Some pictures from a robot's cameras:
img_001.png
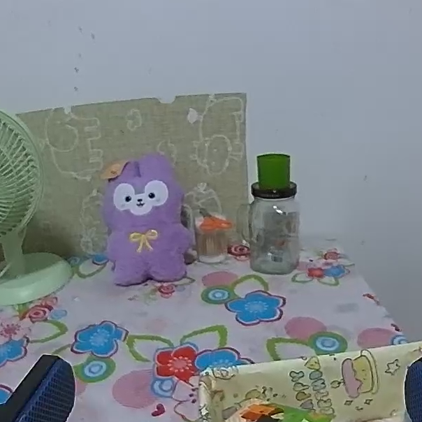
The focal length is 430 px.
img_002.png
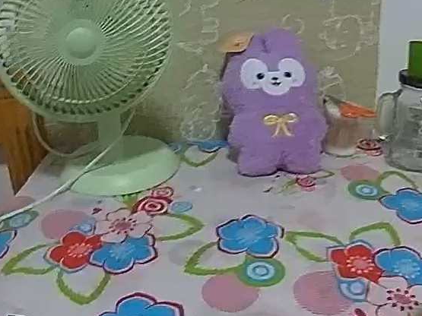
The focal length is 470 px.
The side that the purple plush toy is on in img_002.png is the right.
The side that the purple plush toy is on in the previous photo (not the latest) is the left.
